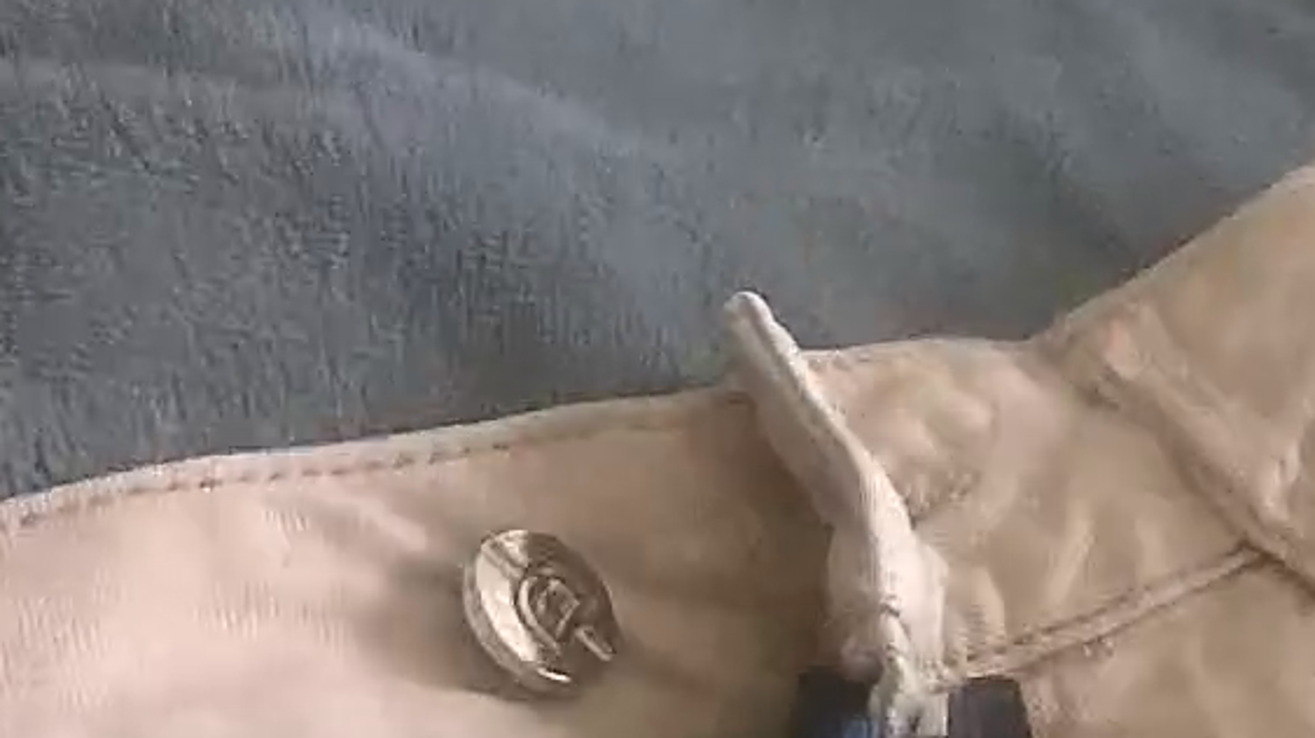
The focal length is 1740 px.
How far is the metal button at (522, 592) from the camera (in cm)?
12.6
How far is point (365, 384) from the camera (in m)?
0.157
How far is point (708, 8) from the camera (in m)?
0.228
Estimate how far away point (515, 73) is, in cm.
20.0
